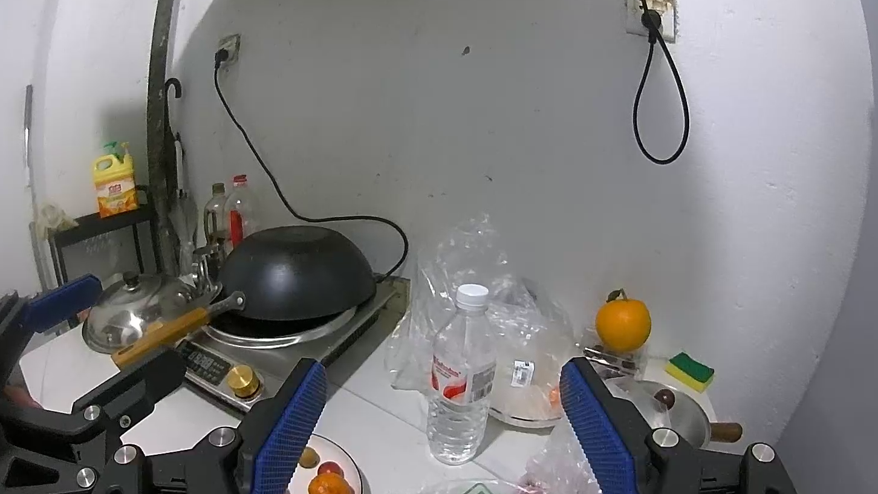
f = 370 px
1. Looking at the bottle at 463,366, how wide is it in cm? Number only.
6.6
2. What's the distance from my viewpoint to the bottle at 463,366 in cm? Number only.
36.1
